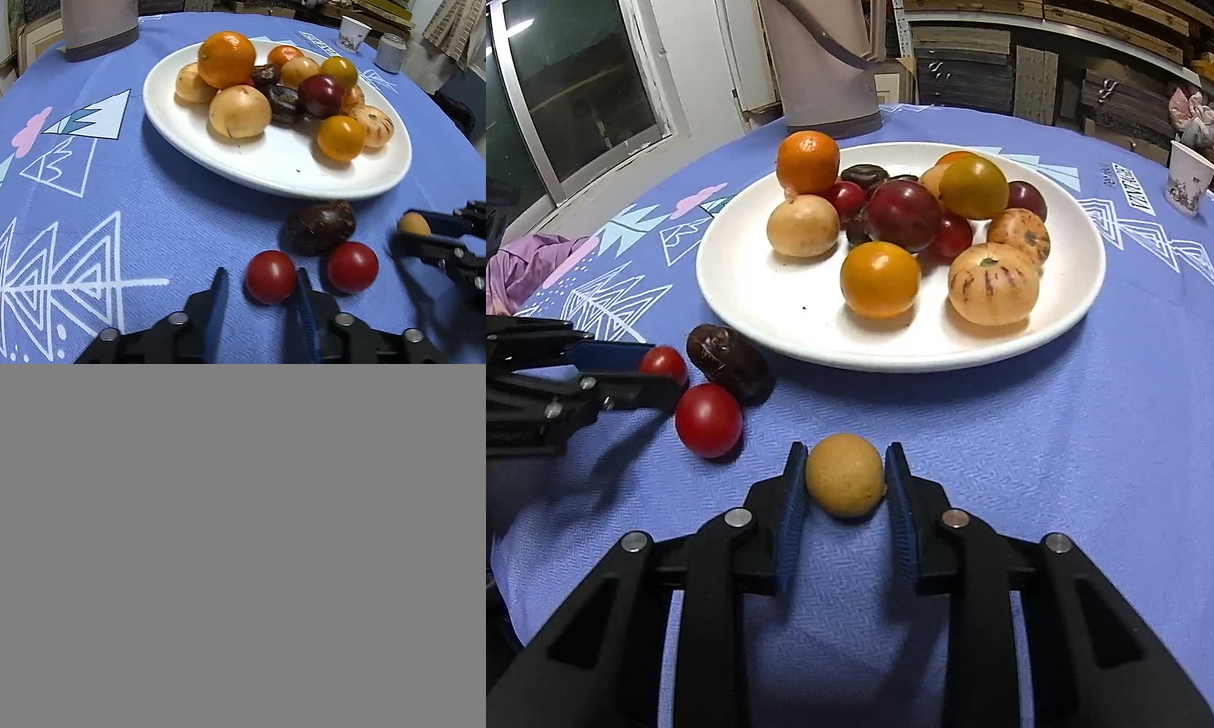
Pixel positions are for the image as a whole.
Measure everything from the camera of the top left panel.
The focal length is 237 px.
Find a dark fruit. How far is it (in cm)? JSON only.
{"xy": [320, 226], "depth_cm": 12.1}
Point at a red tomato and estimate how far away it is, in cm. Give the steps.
Position in the image: (271, 276)
Endpoints: (244, 277), (297, 277)
Apparent size = 297 - 244 = 53 px
True size: about 2.7 cm
Distance = focal length * true size / apparent size = 237 * 2.7 / 53 = 12.1 cm
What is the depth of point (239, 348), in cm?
10.9
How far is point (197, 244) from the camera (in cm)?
13.5
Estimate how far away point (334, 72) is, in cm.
18.0
